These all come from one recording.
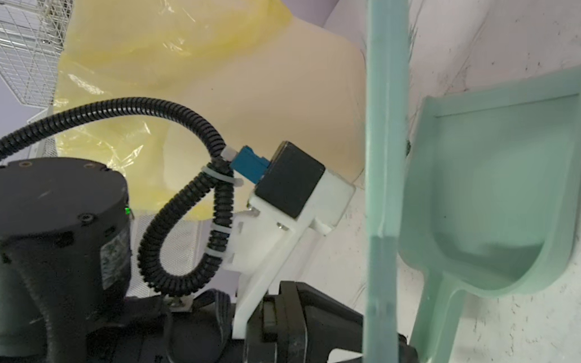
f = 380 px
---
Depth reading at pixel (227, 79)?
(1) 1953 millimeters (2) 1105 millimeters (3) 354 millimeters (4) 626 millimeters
3
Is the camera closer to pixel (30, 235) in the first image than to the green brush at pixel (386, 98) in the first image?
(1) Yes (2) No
2
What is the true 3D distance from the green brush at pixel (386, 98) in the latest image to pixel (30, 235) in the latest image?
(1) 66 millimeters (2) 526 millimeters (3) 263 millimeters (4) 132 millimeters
4
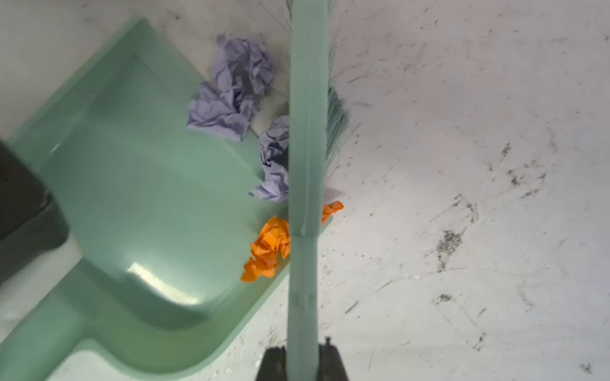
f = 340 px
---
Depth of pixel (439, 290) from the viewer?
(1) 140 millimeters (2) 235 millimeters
2
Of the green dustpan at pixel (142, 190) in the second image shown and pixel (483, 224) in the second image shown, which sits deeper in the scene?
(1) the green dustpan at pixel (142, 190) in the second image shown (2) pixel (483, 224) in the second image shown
2
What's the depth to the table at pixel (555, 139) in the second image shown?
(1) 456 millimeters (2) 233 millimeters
2
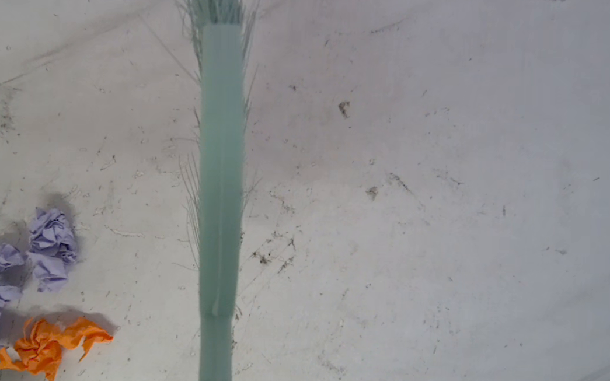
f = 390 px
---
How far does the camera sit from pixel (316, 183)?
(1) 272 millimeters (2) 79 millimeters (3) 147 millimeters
1
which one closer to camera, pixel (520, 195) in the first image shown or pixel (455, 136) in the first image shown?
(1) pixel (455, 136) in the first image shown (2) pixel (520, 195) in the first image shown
2
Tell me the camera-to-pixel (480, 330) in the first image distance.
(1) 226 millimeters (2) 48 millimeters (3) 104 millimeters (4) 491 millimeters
1
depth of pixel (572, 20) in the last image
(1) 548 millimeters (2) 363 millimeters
2
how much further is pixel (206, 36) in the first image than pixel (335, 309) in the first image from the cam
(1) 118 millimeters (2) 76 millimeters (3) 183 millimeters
1
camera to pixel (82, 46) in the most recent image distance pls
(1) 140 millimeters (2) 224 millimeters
2
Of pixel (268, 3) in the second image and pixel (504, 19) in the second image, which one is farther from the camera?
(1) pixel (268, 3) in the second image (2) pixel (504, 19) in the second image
2
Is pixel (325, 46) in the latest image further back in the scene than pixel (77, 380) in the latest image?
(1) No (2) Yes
2
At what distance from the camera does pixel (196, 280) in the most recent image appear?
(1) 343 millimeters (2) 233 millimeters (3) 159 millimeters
2
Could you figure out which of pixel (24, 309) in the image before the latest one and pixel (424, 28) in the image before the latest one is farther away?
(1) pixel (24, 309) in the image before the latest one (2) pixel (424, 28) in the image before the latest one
2
